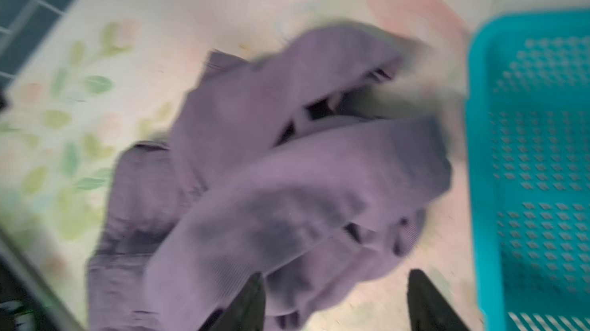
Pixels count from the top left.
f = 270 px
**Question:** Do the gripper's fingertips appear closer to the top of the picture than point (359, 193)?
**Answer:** no

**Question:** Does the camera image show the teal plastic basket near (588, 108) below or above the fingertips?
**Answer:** above

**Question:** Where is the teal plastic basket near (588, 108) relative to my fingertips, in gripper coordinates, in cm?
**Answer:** right by 28.0, down by 2.2, forward by 20.5

